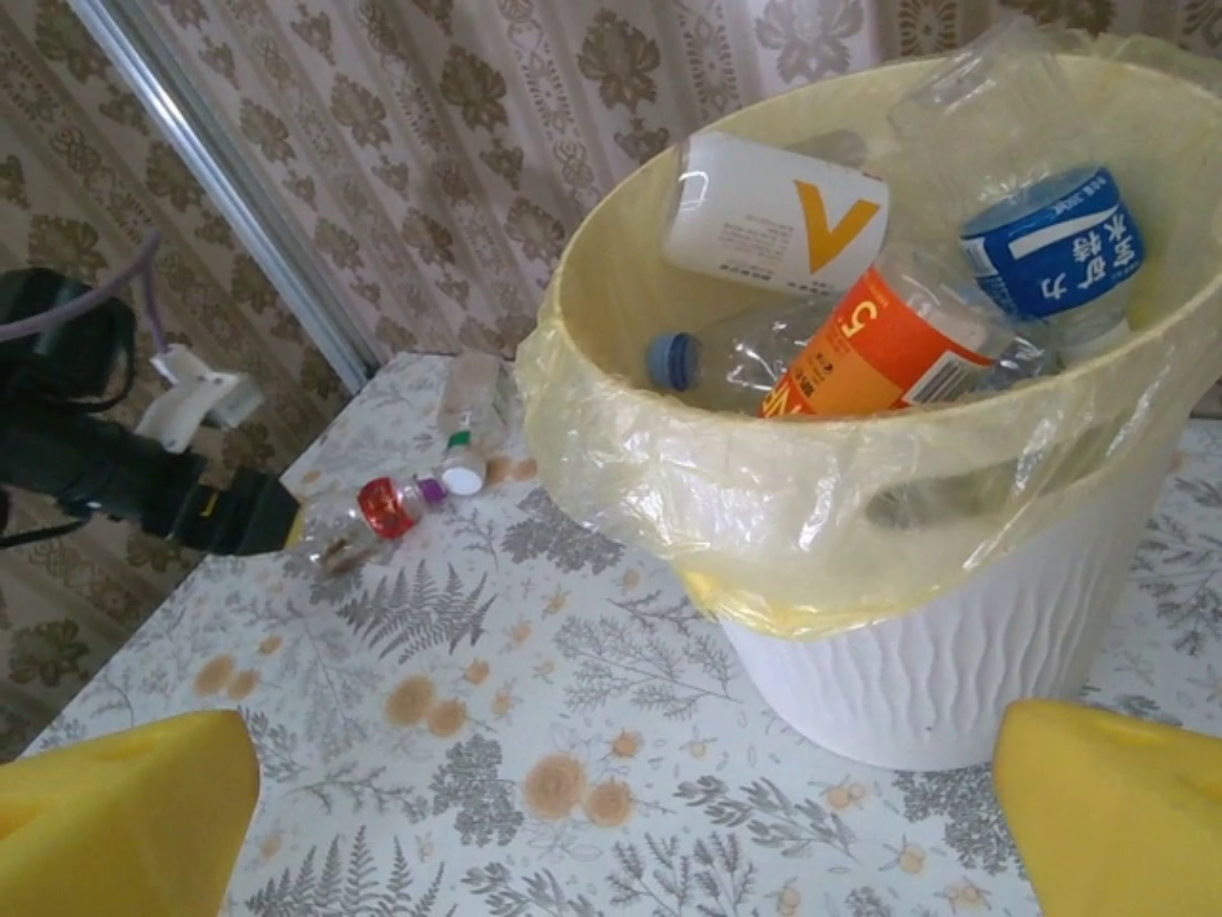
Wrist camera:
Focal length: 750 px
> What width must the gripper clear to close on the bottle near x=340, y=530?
6.5 centimeters.
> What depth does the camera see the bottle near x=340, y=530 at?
73.9 centimeters.
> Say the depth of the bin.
25.6 centimeters.
